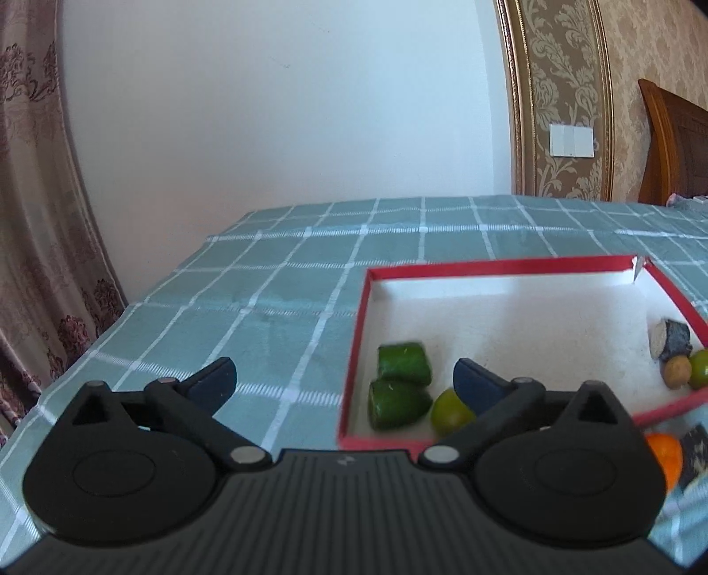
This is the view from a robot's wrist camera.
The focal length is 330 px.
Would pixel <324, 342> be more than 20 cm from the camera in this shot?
Yes.

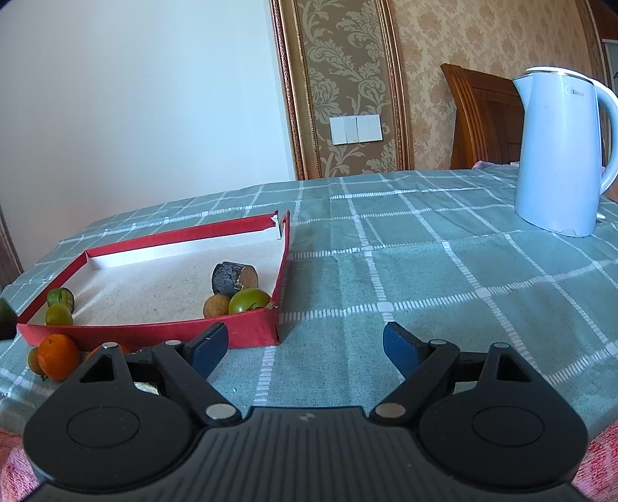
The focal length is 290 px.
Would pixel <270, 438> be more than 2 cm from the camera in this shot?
Yes.

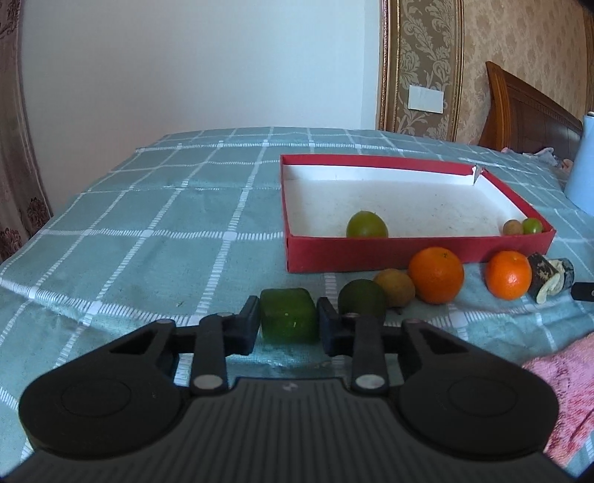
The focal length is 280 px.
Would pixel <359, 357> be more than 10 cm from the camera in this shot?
No.

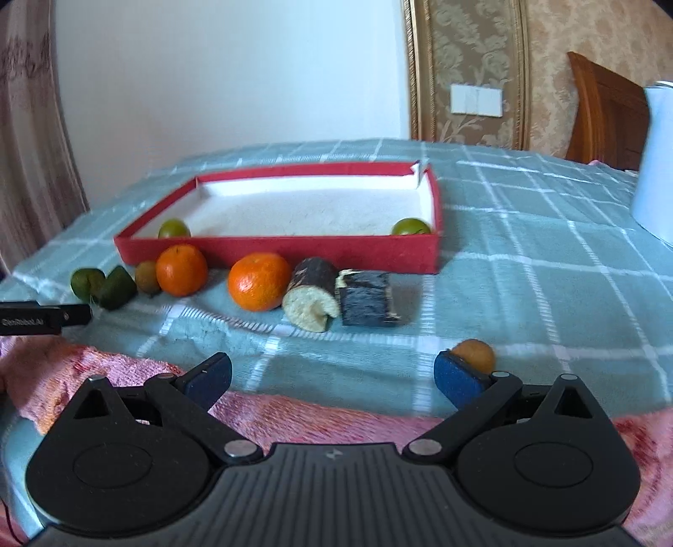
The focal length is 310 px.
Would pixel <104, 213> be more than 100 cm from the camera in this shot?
No.

